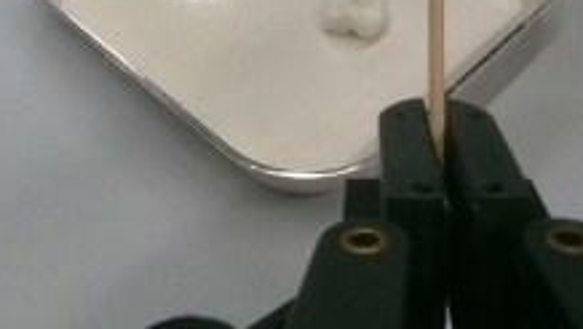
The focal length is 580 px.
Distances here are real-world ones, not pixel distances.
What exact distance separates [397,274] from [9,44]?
0.175 meters

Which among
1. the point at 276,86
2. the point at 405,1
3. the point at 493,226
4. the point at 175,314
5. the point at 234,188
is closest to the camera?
the point at 493,226

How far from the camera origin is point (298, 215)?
160 millimetres

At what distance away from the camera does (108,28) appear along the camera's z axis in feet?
0.658

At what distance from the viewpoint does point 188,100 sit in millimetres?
182

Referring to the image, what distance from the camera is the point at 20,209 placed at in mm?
161

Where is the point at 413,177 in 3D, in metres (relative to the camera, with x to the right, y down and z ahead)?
(0.017, 0.002, 0.081)

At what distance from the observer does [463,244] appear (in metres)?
0.077

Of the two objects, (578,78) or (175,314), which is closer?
(175,314)

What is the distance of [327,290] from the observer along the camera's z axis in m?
0.064

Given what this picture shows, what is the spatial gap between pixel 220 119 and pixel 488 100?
8.6cm

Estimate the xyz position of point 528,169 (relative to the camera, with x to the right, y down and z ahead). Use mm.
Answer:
(72, 2, 168)

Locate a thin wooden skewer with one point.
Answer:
(437,22)

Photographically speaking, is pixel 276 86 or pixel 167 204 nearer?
pixel 167 204

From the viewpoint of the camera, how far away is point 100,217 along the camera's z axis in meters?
0.159

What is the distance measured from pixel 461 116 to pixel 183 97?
107 mm

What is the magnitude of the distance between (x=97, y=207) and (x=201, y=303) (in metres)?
0.040

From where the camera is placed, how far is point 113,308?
0.474ft
